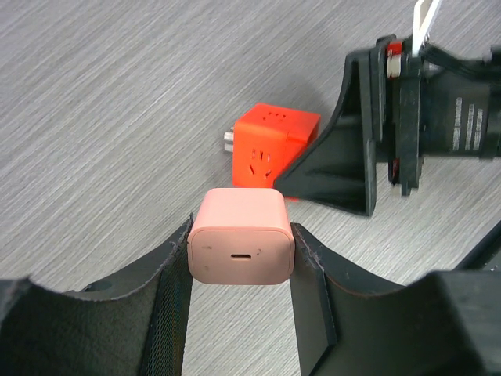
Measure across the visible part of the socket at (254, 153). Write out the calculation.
Physical span ≈ 8.1 cm
Edge pixels: (231, 180), (293, 109)
Span in pixels = √((293 − 231)² + (180 − 109)²) = 94 px
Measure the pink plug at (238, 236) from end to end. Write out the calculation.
Physical span ≈ 4.0 cm
Edge pixels: (188, 236), (293, 236)
Span in pixels = 293 − 188 = 105 px
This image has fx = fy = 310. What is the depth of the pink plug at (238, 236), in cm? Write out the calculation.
Distance = focal length × physical span / span in pixels = 310 × 4.0 / 105 = 11.8 cm
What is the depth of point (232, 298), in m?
0.298
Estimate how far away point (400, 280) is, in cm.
30.7
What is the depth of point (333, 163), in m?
0.207
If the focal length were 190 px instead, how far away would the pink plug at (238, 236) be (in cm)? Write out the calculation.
Distance = focal length × physical span / span in pixels = 190 × 4.0 / 105 = 7.2 cm
